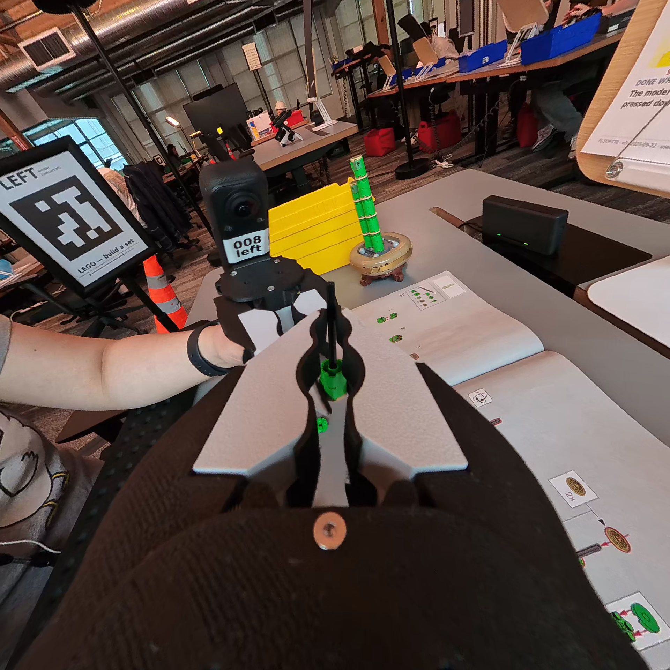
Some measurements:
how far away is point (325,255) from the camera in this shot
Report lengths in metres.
0.532
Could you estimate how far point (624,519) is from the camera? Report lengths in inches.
7.2
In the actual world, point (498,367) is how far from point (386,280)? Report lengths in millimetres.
237
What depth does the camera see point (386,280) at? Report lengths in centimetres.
47.5
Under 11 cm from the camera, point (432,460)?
yes
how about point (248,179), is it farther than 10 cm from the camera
yes
